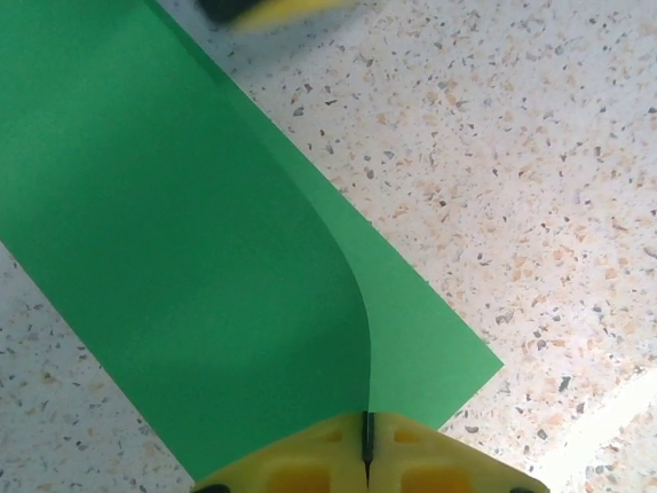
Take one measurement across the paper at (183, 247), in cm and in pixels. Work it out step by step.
Real size ≈ 9.8 cm
Edge pixels: (84, 342), (292, 143)
Size in the image = sqrt((292 - 84)^2 + (342 - 143)^2) = 288 px
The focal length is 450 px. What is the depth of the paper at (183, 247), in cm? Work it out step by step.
Distance from the camera = focal length * real size / size in the image = 450 * 9.8 / 288 = 15.3 cm
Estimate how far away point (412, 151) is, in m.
0.16
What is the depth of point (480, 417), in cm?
14.5
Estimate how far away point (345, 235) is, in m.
0.15
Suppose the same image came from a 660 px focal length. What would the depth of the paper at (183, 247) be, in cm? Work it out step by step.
Distance from the camera = focal length * real size / size in the image = 660 * 9.8 / 288 = 22.5 cm
